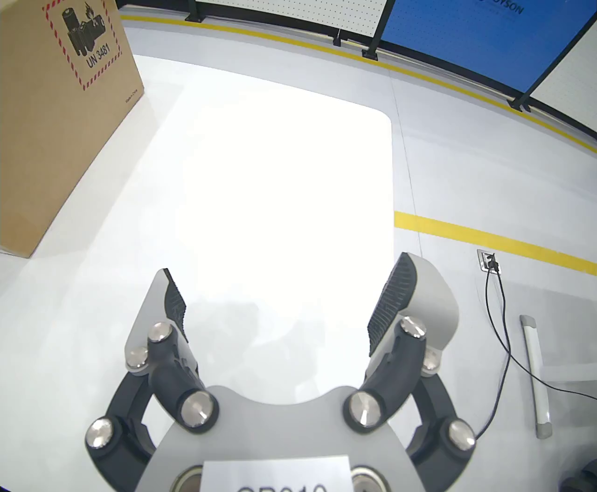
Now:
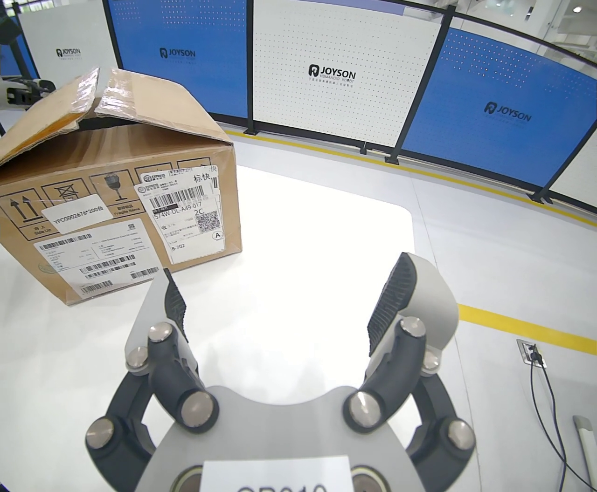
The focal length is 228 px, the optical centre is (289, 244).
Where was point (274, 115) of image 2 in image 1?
out of view
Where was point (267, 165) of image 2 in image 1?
[220, 64]
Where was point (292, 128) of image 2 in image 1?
[247, 11]
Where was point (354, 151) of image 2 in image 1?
[326, 42]
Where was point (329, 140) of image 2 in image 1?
[296, 26]
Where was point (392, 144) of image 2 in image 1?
[371, 33]
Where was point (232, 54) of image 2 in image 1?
out of view
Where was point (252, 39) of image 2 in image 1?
out of view
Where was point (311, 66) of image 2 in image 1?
out of view
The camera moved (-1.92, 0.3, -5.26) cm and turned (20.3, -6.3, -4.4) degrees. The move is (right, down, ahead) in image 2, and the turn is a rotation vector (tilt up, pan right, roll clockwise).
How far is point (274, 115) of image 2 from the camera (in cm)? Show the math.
Match in image 1: out of view, so can't triangulate
Depth by eye ≈ 227.4 cm
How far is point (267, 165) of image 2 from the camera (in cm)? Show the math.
Match in image 1: (220, 64)
Lens distortion: too large to triangulate
Depth by eye ≈ 185.7 cm
